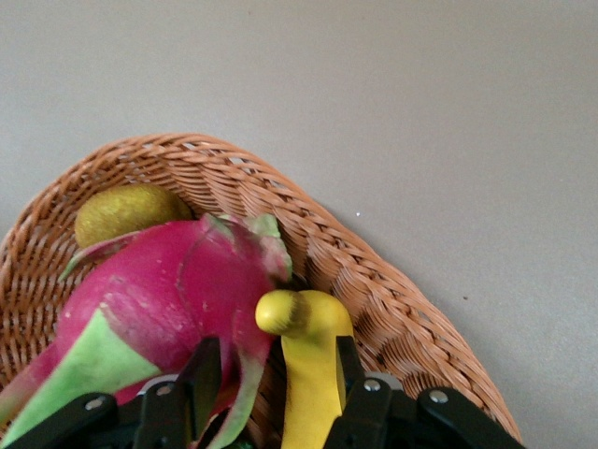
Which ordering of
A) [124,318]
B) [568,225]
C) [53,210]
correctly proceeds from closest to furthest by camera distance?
[124,318] < [568,225] < [53,210]

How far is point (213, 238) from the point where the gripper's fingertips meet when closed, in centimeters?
6.3

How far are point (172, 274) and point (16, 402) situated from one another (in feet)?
0.309

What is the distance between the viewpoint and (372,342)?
0.207 meters

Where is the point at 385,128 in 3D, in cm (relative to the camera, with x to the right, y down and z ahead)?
(5.9, -6.8, 25.4)

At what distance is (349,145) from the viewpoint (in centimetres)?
25.9

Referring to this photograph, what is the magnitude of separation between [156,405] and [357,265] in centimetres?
10.5

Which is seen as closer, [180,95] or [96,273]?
[96,273]

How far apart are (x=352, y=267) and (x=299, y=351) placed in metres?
0.047

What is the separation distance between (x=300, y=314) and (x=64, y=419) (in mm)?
82

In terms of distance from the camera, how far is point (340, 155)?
0.259 meters

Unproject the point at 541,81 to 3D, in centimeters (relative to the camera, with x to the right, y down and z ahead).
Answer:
(15.5, -9.3, 23.1)

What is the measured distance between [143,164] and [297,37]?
0.157 metres

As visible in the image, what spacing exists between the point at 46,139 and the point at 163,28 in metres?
0.154

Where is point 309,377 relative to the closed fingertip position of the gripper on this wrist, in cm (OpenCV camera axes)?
(1.5, 1.1, 0.5)

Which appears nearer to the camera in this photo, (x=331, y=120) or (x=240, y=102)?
(x=331, y=120)

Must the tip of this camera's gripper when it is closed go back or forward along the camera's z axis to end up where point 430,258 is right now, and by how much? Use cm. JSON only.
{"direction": "forward", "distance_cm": 6.8}

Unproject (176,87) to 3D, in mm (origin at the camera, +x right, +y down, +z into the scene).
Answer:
(-107, -119, 309)

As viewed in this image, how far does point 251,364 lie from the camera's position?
16.0 centimetres

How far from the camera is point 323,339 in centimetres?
16.4

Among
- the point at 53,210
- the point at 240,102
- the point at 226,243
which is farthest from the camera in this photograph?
the point at 240,102

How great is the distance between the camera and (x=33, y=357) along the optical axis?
246 mm

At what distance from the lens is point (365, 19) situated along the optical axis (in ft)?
0.890

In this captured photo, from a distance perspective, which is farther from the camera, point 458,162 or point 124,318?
point 458,162

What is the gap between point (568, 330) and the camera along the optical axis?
0.207 meters

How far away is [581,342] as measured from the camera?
0.669ft

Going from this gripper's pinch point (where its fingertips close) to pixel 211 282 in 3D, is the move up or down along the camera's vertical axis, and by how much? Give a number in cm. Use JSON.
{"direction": "up", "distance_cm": 3.5}
